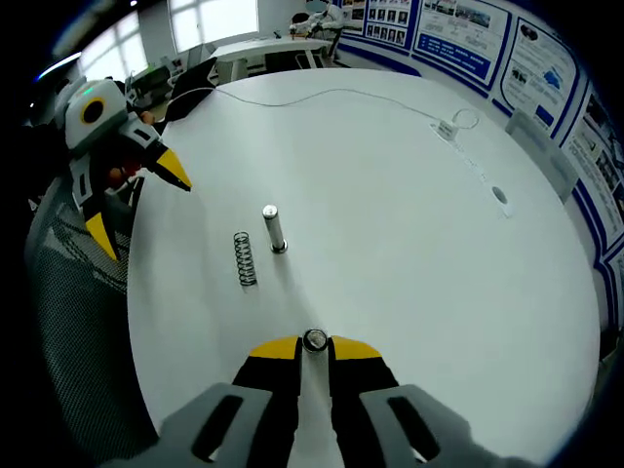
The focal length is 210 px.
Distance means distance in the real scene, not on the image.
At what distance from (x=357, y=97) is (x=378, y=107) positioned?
68 mm

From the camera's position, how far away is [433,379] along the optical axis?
0.450 ft

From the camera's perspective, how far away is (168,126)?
14.17 inches

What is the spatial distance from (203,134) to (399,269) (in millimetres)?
402

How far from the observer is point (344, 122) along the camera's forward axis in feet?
1.075

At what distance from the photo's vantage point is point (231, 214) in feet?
0.726

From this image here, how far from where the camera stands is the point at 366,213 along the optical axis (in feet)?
0.740

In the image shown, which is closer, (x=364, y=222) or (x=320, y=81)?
(x=364, y=222)

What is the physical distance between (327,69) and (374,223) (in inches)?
26.63

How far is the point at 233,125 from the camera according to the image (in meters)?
0.325

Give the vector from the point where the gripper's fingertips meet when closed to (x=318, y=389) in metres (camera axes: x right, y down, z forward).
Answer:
(-0.002, 0.062, 0.013)

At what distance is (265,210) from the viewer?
5.95 inches

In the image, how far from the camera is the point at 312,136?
29.8 cm

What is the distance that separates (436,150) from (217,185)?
1.204ft

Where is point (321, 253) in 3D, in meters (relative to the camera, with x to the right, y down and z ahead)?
(0.005, 0.012, 0.200)

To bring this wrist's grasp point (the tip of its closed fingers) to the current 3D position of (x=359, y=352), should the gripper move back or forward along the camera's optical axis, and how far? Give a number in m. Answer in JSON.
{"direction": "back", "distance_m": 0.044}

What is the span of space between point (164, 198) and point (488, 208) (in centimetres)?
50.1

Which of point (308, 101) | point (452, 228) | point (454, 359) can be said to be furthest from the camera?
point (308, 101)

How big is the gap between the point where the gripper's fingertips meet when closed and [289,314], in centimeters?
5.3

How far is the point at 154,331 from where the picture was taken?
0.491 feet

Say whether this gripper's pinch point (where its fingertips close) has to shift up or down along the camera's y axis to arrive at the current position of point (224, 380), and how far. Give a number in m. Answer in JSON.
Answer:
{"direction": "down", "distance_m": 0.061}

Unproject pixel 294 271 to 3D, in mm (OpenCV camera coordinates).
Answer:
(-19, 29, 190)

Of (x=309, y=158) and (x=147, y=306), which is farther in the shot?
(x=309, y=158)

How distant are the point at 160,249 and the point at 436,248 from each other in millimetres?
324

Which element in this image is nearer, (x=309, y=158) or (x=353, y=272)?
(x=353, y=272)

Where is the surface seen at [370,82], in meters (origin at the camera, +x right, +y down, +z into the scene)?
(0.168, -0.490, 0.482)

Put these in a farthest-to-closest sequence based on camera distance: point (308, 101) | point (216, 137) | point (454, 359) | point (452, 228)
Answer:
point (308, 101), point (216, 137), point (452, 228), point (454, 359)
